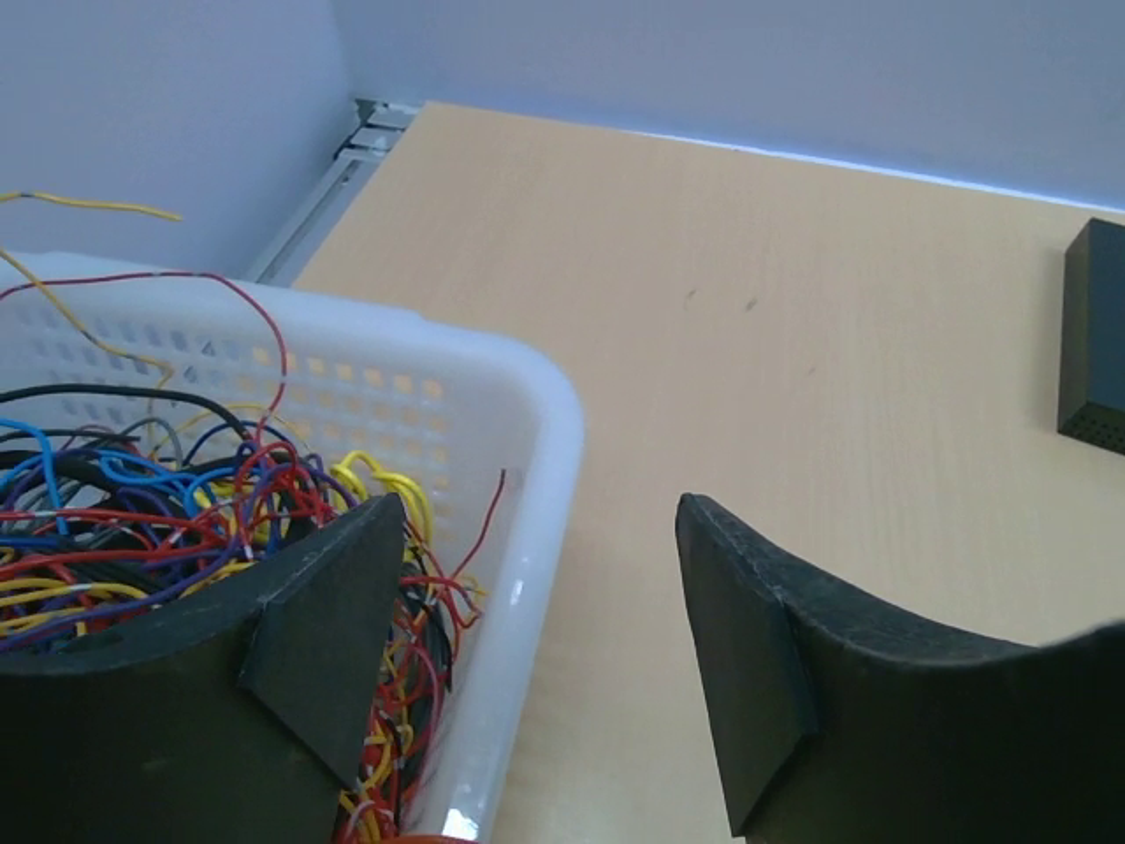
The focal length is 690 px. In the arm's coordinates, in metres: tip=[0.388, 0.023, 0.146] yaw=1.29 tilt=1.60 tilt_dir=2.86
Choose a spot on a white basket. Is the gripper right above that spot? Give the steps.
White basket: at (454, 405)
Going straight down, the gripper lands at: (540, 566)
Error right in the picture ≈ -0.029 m
Error up in the picture ≈ 0.064 m
Picture right, in the arm's axes = (cos(yaw), sin(yaw)) = (cos(1.29), sin(1.29)) = (0.277, 0.961)
Picture up, in the arm's axes = (-sin(yaw), cos(yaw)) = (-0.961, 0.277)
Move = error right · picture right + error up · picture up = -0.029 · (0.277, 0.961) + 0.064 · (-0.961, 0.277) = (-0.070, -0.010) m
Goal = tip + move = (0.388, 0.023) + (-0.070, -0.010) = (0.318, 0.013) m
Length of the move = √((-0.070)² + (-0.010)²) = 0.071 m
Lined up (within 0.02 m)? 0.071 ≥ 0.02, so no
